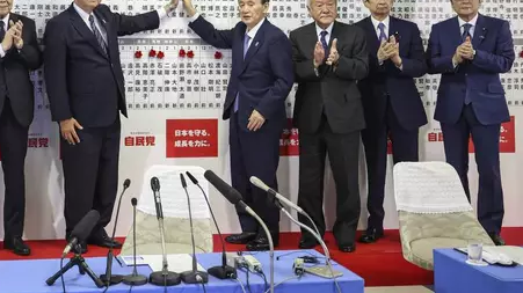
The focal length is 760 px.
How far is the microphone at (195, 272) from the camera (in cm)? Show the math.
Edges: (185, 177), (187, 283)
Physical span across the view ≈ 36.1 cm
Span in pixels = √((187 - 185)² + (283 - 177)²) = 106 px
Distance from the camera = focal length × physical span / span in pixels = 760 × 36.1 / 106 = 258.8 cm
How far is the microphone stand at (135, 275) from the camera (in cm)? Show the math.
Edges: (132, 197), (144, 284)
Physical span across the view ≈ 29.4 cm
Span in pixels = √((144 - 132)² + (284 - 197)²) = 88 px
Distance from the camera = focal length × physical span / span in pixels = 760 × 29.4 / 88 = 253.9 cm
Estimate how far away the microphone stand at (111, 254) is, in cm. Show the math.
Edges: (130, 180), (106, 286)
Physical span across the view ≈ 36.8 cm
Span in pixels = √((130 - 106)² + (286 - 180)²) = 109 px
Distance from the camera = focal length × physical span / span in pixels = 760 × 36.8 / 109 = 256.6 cm
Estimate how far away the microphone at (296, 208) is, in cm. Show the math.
Edges: (251, 176), (330, 259)
Physical span across the view ≈ 35.5 cm
Span in pixels = √((330 - 251)² + (259 - 176)²) = 115 px
Distance from the camera = focal length × physical span / span in pixels = 760 × 35.5 / 115 = 234.6 cm
